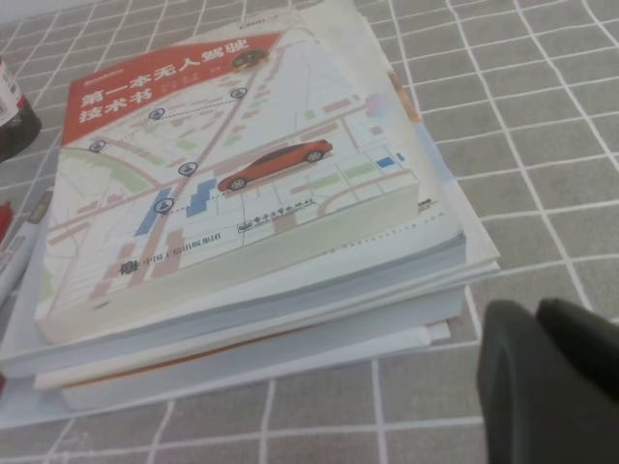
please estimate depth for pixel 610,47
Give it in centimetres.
40.5 centimetres

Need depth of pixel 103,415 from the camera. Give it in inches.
10.8 inches

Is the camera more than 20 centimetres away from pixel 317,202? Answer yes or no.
Yes

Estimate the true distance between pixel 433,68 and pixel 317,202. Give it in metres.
0.226 metres

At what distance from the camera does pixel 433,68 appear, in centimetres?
43.4 centimetres

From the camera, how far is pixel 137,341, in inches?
9.8 inches

